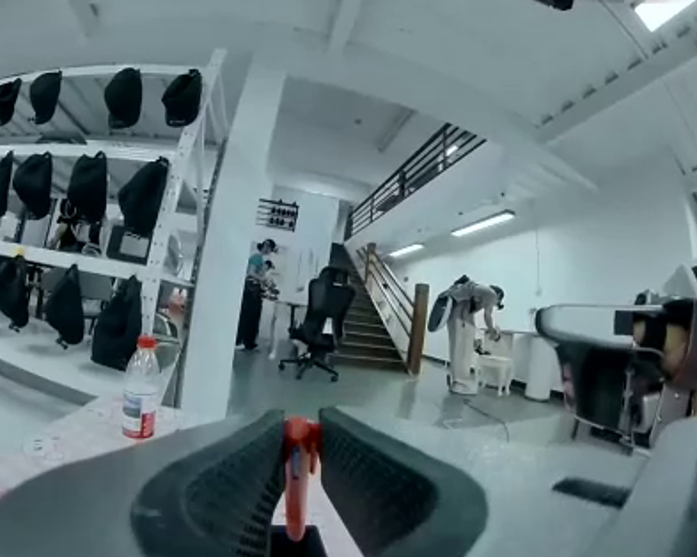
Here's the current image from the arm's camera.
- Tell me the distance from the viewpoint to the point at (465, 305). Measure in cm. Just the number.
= 309.6
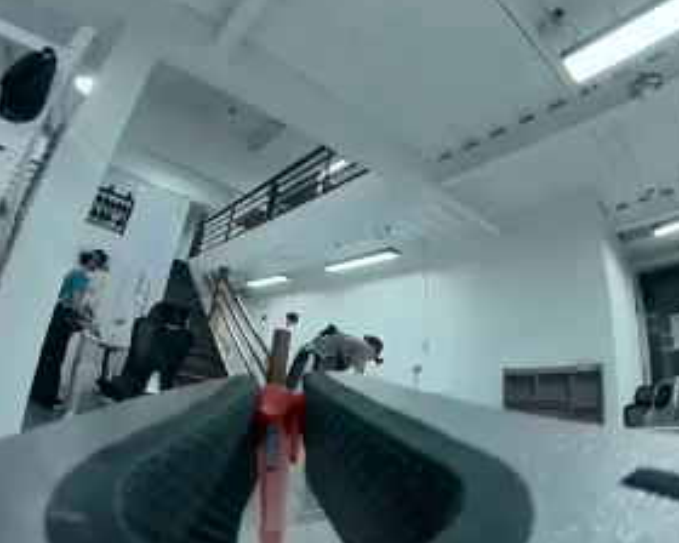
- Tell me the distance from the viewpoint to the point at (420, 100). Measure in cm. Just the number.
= 235.6
